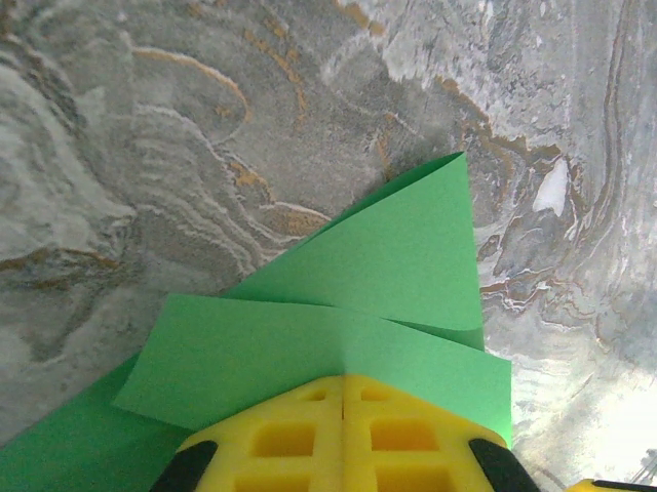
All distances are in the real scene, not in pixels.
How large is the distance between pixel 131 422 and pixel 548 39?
0.12 m

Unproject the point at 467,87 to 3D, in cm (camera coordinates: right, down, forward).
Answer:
(2.9, -3.5, 8.8)

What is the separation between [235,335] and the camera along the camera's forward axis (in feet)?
0.23

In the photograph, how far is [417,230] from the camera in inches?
3.51

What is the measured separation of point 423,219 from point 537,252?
6.7cm

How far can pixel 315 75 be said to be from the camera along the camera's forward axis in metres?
0.07

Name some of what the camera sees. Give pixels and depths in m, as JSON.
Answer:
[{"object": "folded wing layers", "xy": [390, 256], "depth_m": 0.087}]

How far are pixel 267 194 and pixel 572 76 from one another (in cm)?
9.9

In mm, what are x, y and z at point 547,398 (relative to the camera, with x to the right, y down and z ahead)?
(102, 72, 190)

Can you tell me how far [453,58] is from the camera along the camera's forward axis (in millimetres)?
83

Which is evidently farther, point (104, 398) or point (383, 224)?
point (383, 224)

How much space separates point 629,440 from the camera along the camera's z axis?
14.74 inches

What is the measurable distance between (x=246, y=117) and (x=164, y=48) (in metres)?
0.01

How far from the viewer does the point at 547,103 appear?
0.11 meters

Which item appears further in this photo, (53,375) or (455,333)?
(455,333)

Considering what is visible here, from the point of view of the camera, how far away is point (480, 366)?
0.368ft

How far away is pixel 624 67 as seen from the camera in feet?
0.43

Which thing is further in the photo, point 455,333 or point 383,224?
point 455,333
